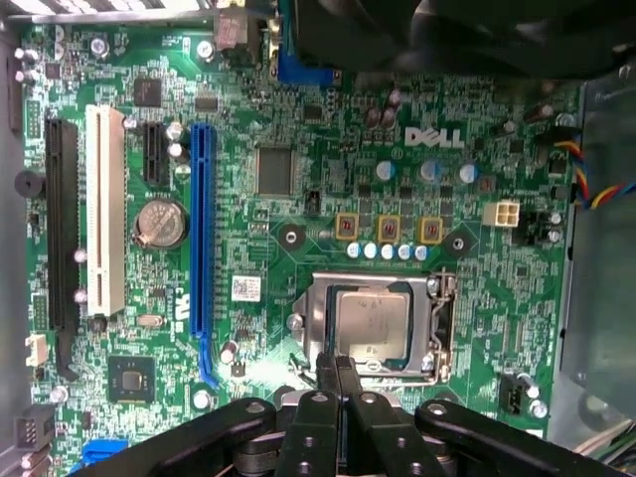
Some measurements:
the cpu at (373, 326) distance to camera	0.175 meters
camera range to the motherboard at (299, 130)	0.173 meters
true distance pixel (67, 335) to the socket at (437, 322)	0.165 meters
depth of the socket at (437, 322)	0.179 meters
